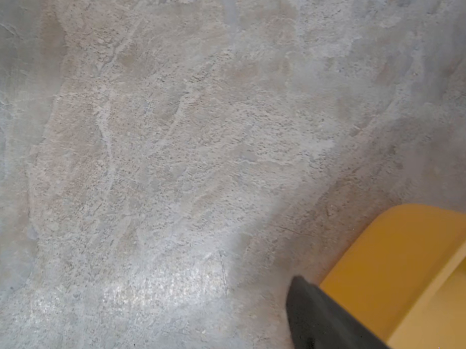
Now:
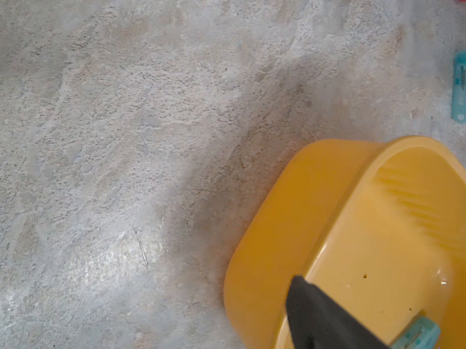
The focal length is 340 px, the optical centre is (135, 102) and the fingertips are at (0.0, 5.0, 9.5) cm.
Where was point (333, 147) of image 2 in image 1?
[426, 212]
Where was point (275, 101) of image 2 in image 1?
[366, 158]
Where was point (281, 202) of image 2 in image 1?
[367, 257]
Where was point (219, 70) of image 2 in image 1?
[316, 119]
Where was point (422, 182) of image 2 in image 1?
out of view
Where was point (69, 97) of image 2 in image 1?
[182, 122]
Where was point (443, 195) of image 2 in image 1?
out of view
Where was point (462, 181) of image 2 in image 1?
out of view
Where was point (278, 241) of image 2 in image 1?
[363, 293]
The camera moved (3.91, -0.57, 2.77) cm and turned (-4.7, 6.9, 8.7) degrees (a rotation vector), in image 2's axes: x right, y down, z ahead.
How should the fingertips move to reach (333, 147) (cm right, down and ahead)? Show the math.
In image 1: (426, 212)
Lens distortion: small
Corrected for the turn = (426, 212) rotated by (4.7, -6.9, -8.7) degrees = (367, 136)
Disparity in x = 367 − 333 = 34 px
Pixels from centre = 367 − 135 = 232 px
Depth = (focal length × move right − pixels from centre × move ahead) / disparity = (340 × 3.91 − 232 × 2.77) / 34 = (1329.4 − 642.64) / 34 = 686.76 / 34 = 20.2 cm
Right of the camera ≈ 11.8 cm
Down from the camera ≈ 2.5 cm
From the fingertips = (right, down, depth) − fingertips = (11.8, 2.5, 20.2) − (0.0, 5.0, 9.5) = (11.8, -2.5, 10.7) cm
Between the fingers? no
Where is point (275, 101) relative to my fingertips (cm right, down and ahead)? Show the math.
In image 1: (366, 158)
Lens distortion: small
Corrected for the turn = (366, 158) rotated by (4.7, -6.9, -8.7) degrees = (313, 97)
Disparity in x = 313 − 275 = 38 px
Pixels from centre = 313 − 135 = 178 px
Depth = (focal length × move right − pixels from centre × move ahead) / disparity = (340 × 3.91 − 178 × 2.77) / 38 = (1329.4 − 493.06) / 38 = 836.34 / 38 = 22.0 cm
Right of the camera = (x − centre x) × depth / focal length = (275 − 135) × 22.0 / 340 = 9.1 cm
Down from the camera = (y − centre y) × depth / focal length = (101 − 102) × 22.0 / 340 = -0.1 cm
From the fingertips = (right, down, depth) − fingertips = (9.1, -0.1, 22.0) − (0.0, 5.0, 9.5) = (9.1, -5.1, 12.5) cm
Between the fingers? no
